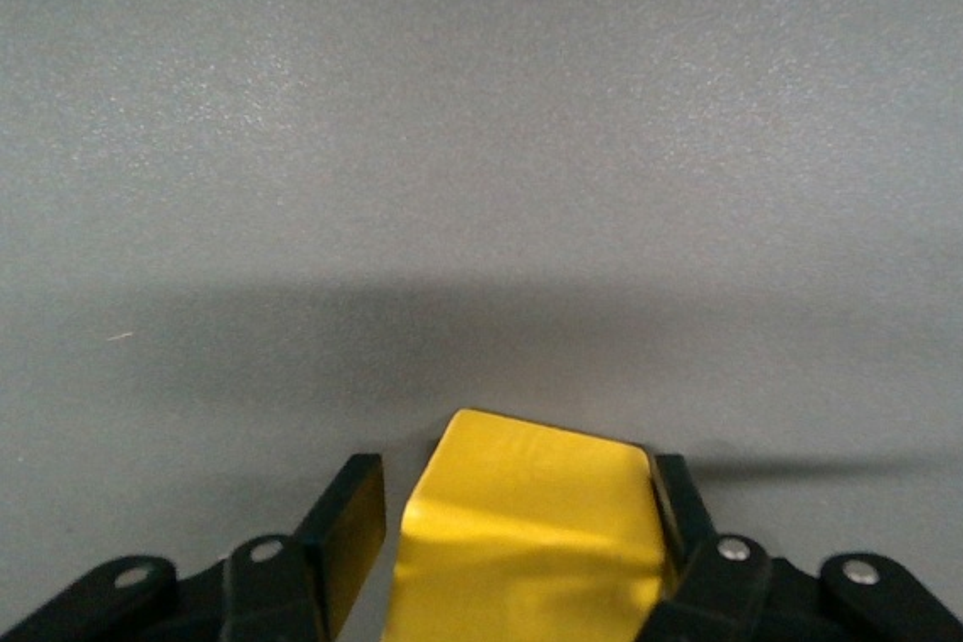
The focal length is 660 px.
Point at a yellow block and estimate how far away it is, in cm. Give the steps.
Position in the image: (532, 549)
Endpoints: (402, 532), (660, 577)
Span in pixels = sqrt((660 - 402)**2 + (577 - 532)**2) = 262 px
Real span ~ 4.8 cm
Distance = focal length * real span / span in pixels = 660 * 4.8 / 262 = 12.1 cm
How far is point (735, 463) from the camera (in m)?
0.17
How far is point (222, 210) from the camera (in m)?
0.17
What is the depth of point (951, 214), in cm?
15.8
